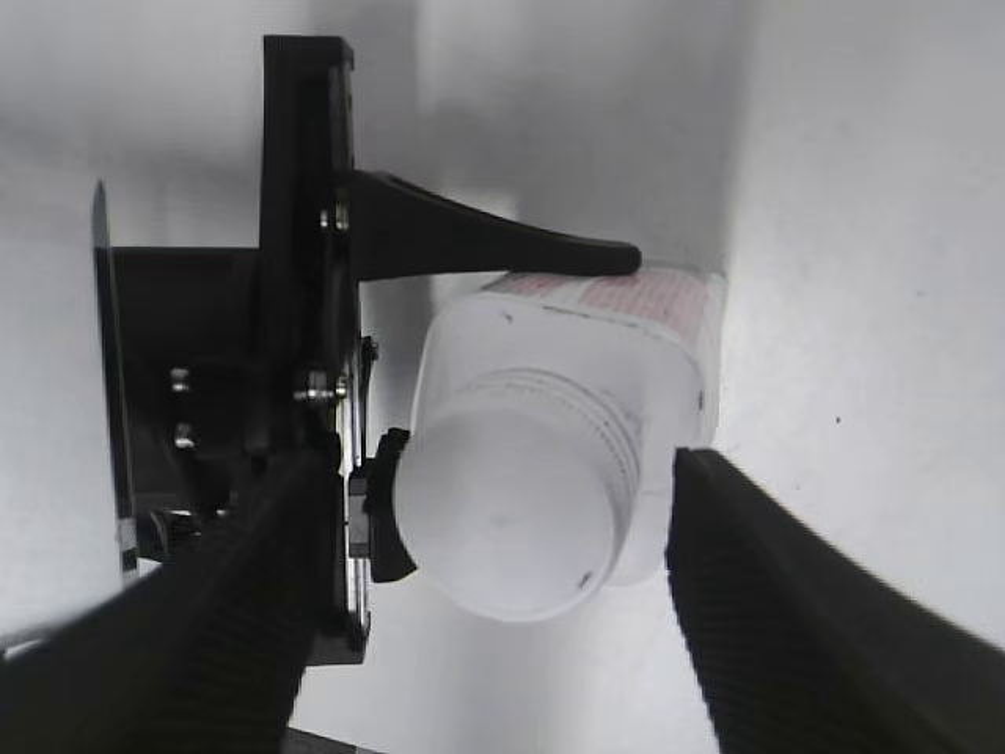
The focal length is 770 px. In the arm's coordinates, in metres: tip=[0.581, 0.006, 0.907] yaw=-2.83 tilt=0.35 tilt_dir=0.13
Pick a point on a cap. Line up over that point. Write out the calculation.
Cap: at (511, 511)
Where the gripper would land: (501, 504)
Error right in the image ≈ 0.001 m
Error up in the image ≈ -0.001 m
Image right, in the arm's axes = (cos(yaw), sin(yaw)) = (cos(-2.83), sin(-2.83)) = (-0.952, -0.307)
Image up, in the arm's axes = (-sin(yaw), cos(yaw)) = (0.307, -0.952)
Move = error right · image right + error up · image up = 0.001 · (-0.952, -0.307) + (-0.001) · (0.307, -0.952) = (-0.001, 0.001) m
Target = tip + move = (0.581, 0.006) + (-0.001, 0.001) = (0.580, 0.007) m
Distance to move = √((-0.001)² + 0.001²) = 0.001 m
Lined up already (within 0.02 m)? 0.001 < 0.02, so yes
